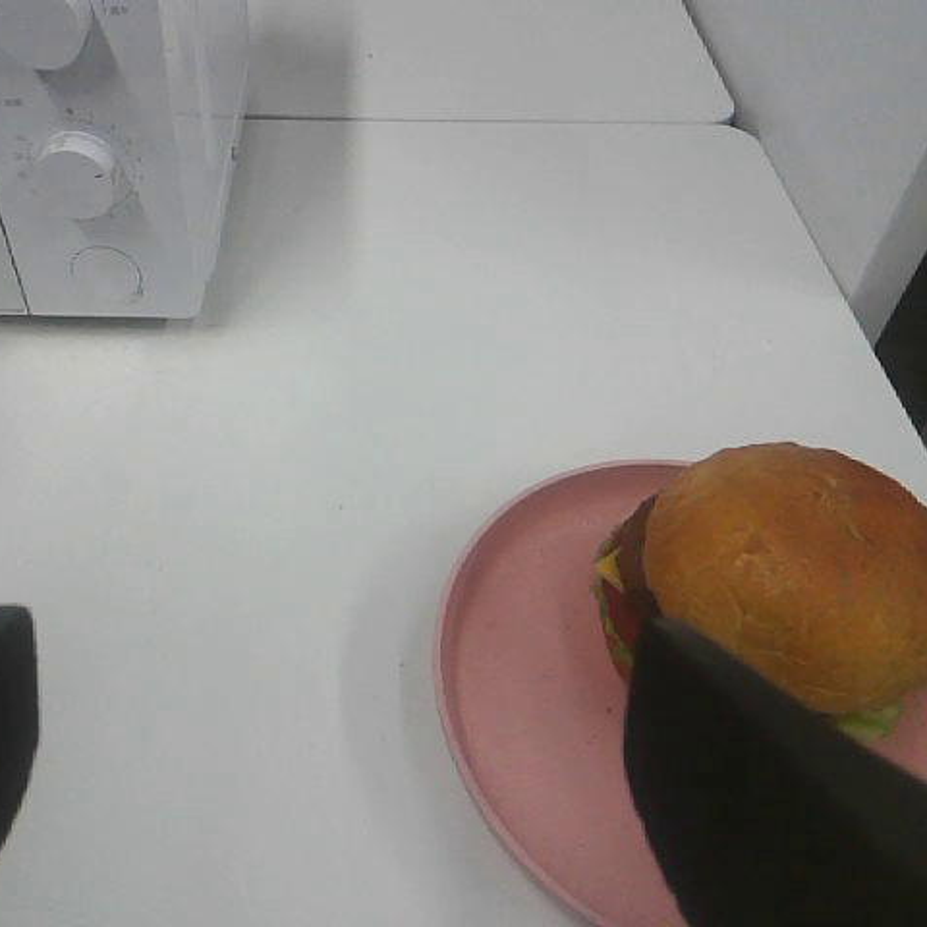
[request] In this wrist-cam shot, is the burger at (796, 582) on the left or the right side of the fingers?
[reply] Looks like right.
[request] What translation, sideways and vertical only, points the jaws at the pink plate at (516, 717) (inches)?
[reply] Slide 2.7 in right and 6.0 in down.
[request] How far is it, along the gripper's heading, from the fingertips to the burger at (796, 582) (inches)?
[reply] It's 6.3 in.
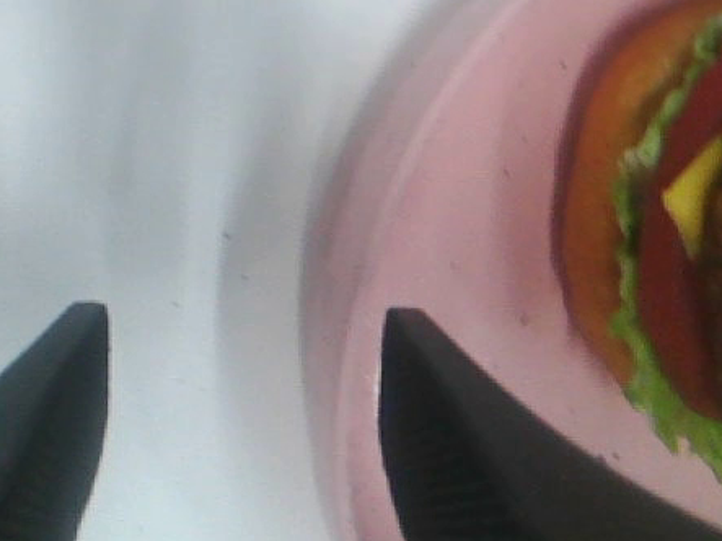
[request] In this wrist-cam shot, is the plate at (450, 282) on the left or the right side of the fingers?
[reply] Looks like right.
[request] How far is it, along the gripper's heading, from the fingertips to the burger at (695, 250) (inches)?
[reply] It's 1.7 in.
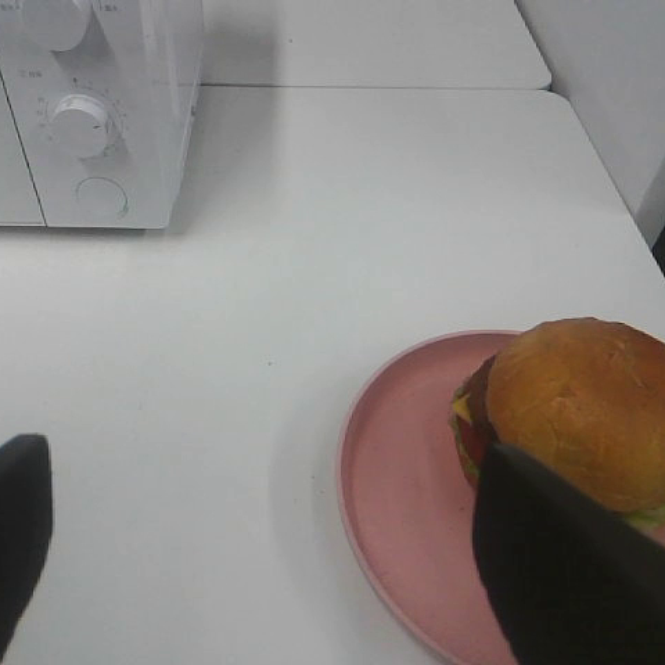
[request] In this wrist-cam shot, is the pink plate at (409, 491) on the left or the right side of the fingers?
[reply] Looks like right.
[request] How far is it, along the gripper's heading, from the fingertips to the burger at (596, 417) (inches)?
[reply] It's 6.3 in.
